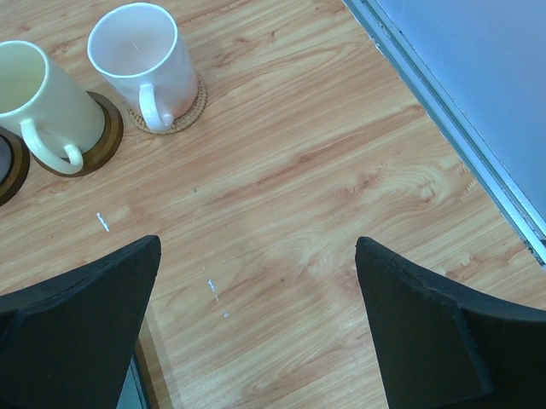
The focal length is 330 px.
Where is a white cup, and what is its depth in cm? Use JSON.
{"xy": [46, 108], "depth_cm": 30.6}
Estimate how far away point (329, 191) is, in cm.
35.1
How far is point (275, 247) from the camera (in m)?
0.338
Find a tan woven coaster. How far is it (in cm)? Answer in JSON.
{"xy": [182, 123], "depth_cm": 38.4}
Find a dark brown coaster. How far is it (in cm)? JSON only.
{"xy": [95, 158], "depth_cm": 37.5}
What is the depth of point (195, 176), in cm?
36.9
